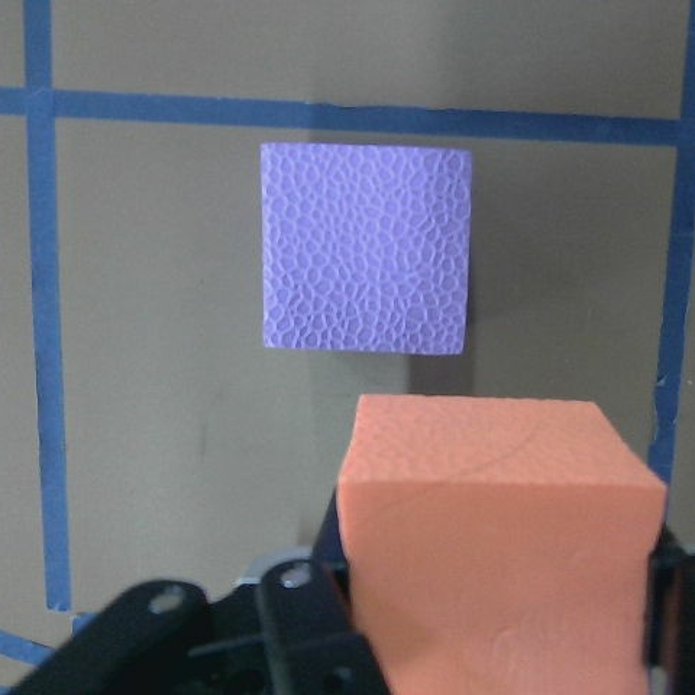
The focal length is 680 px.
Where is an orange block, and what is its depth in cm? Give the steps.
Location: (501, 520)
Endpoints: (343, 545), (653, 545)
Size in pixels = 653 - 343 = 310 px
Physical size ~ 5.4 cm
Depth = focal length * physical size / size in pixels = 680 * 5.4 / 310 = 11.8 cm
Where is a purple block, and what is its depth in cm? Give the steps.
Location: (365, 223)
Endpoints: (263, 245), (467, 252)
Size in pixels = sqrt((467 - 263)**2 + (252 - 245)**2) = 204 px
Physical size ~ 5.7 cm
Depth = focal length * physical size / size in pixels = 680 * 5.7 / 204 = 19.0 cm
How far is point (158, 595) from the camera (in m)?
0.104
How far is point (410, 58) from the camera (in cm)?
24.4
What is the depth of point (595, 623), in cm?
11.8
